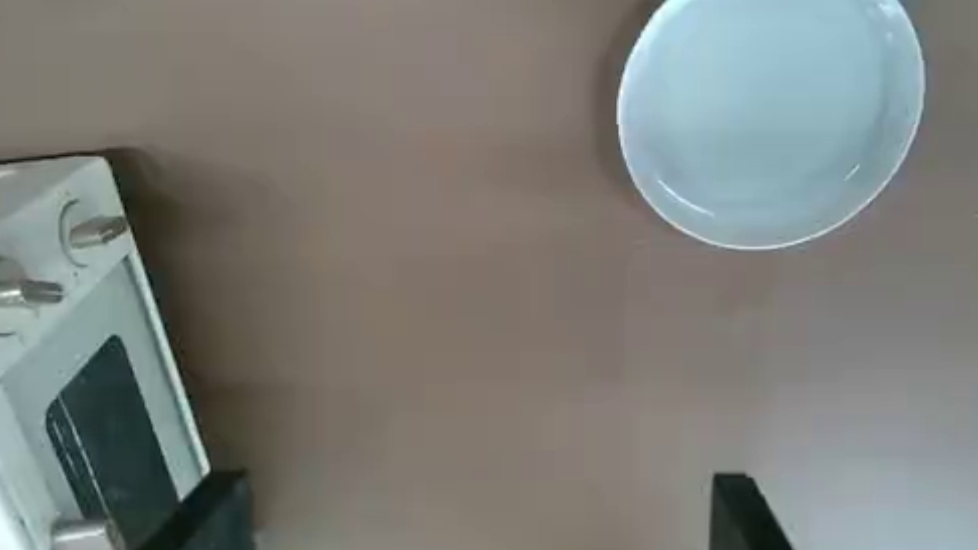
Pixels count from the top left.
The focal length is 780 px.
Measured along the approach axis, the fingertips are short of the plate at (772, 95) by 34 centimeters.
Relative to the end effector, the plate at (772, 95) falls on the right.
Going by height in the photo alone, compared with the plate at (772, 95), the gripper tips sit lower.
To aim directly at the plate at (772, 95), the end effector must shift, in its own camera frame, up.
